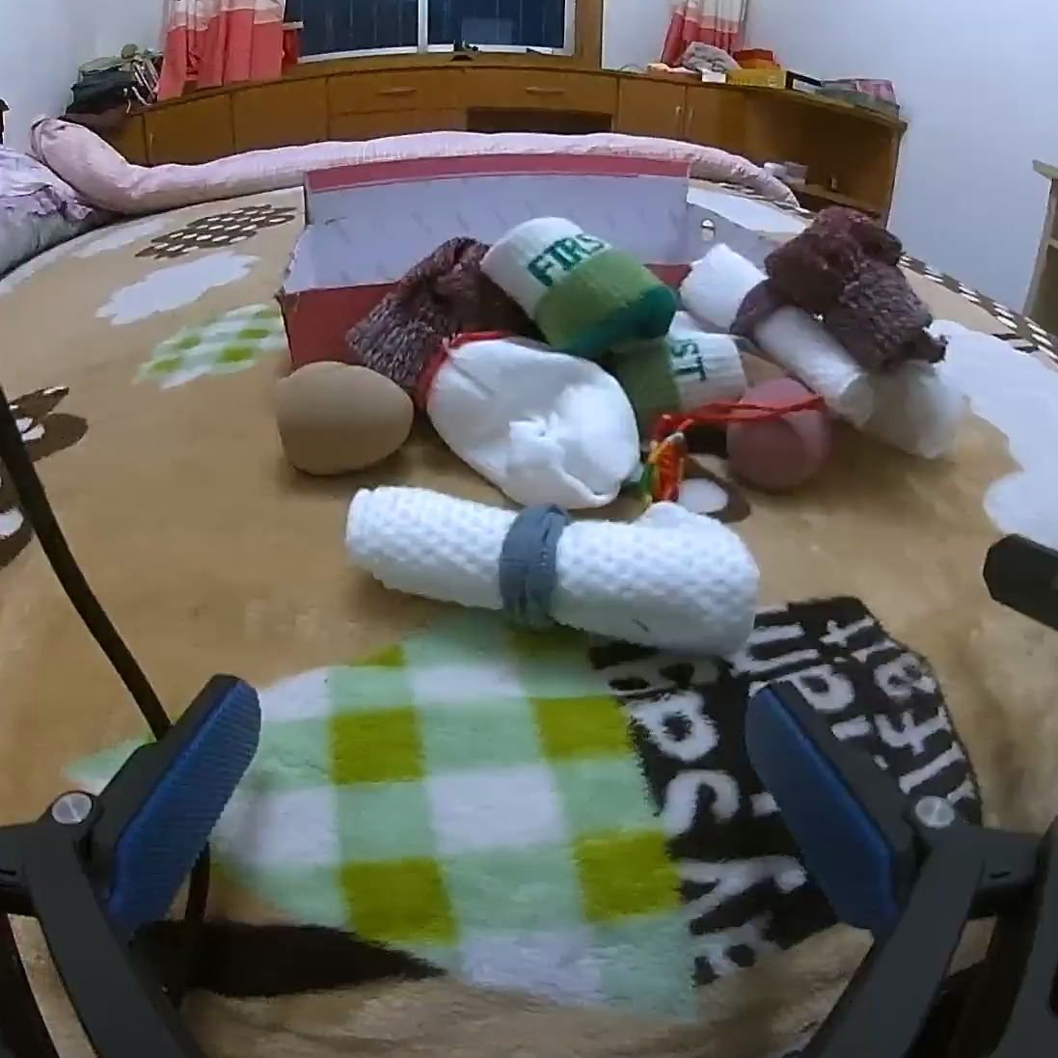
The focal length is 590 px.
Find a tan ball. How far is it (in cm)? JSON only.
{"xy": [341, 418], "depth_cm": 19.2}
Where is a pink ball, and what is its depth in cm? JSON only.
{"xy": [775, 434], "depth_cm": 18.7}
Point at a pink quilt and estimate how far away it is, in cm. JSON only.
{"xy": [435, 144], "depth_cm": 100.4}
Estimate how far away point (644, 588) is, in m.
0.13
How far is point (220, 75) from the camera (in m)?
1.68
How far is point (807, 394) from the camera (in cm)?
18.6
